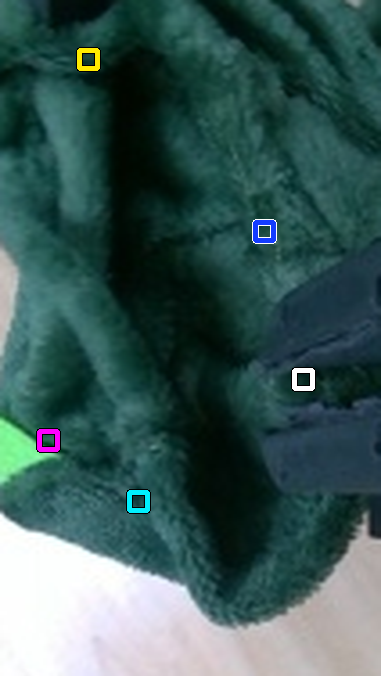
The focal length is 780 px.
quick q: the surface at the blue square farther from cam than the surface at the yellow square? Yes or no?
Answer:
no
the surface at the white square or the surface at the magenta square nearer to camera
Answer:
the surface at the white square
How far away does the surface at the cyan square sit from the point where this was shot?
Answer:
12.5 cm
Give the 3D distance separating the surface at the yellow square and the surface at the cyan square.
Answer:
7.8 cm
